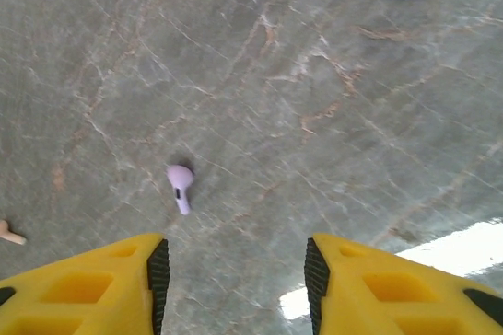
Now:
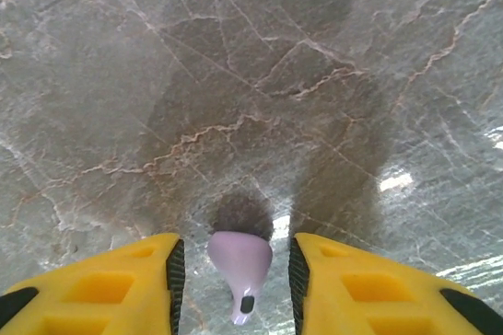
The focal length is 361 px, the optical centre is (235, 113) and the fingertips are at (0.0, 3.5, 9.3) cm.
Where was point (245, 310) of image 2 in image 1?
[177, 196]
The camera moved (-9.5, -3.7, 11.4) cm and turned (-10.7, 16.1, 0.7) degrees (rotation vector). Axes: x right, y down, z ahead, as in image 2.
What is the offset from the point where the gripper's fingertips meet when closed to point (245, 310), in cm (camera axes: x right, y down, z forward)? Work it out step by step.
Same point in image 1: (177, 196)
Lens distortion: small
Corrected for the turn = (177, 196) rotated by (10.7, -16.1, -0.7) degrees = (69, 132)
Parallax in y = 132 − 310 = -178 px
Pixels from centre = 132 − 113 = 19 px
Depth = (focal length × move down − pixels from centre × move ahead) / parallax = (361 × (-3.7) − 19 × 11.4) / (-178) = (-1335.7 − 216.6) / (-178) = -1552.3 / (-178) = 8.7 cm
Right of the camera = (x − centre x) × depth / focal length = (245 − 235) × 8.7 / 361 = 0.2 cm
Down from the camera = (y − centre y) × depth / focal length = (310 − 113) × 8.7 / 361 = 4.7 cm
Offset = (right, down, depth) − fingertips = (0.2, 4.7, 8.7) − (0.0, 3.5, 9.3) = (0.2, 1.2, -0.6) cm
Would closing now pinch that exact spot? yes
